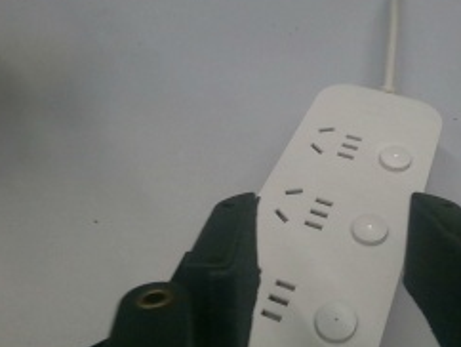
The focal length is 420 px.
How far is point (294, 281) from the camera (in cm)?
15.8
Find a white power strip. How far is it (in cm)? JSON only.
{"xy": [353, 166], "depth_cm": 19.3}
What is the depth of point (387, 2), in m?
0.346
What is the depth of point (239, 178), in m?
0.232
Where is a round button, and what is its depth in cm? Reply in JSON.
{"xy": [336, 319], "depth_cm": 14.7}
